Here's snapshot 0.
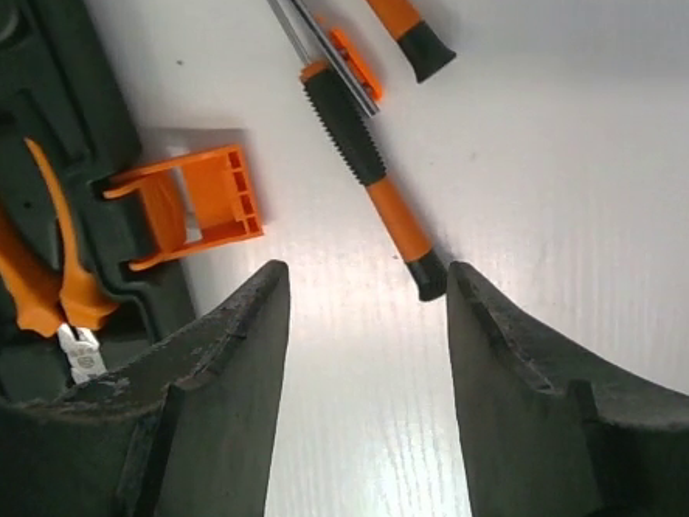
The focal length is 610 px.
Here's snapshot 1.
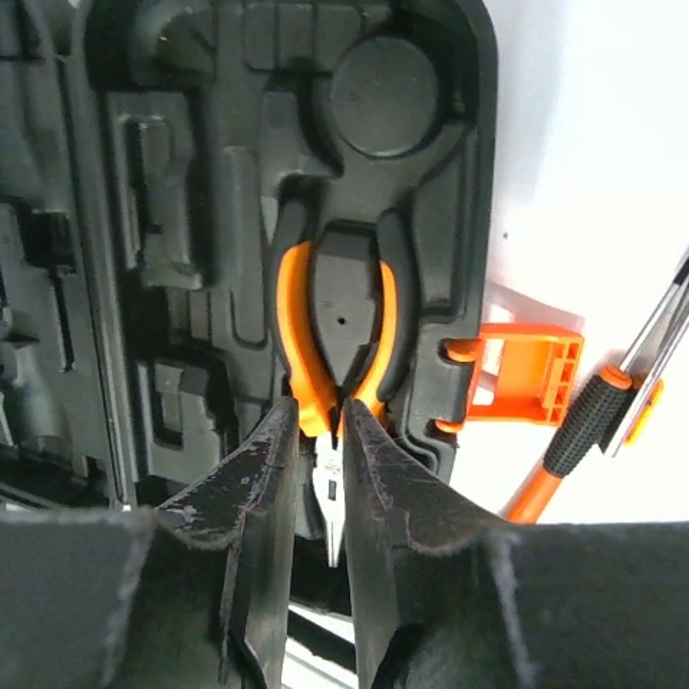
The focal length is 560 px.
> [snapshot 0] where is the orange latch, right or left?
left
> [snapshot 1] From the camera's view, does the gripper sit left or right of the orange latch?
left
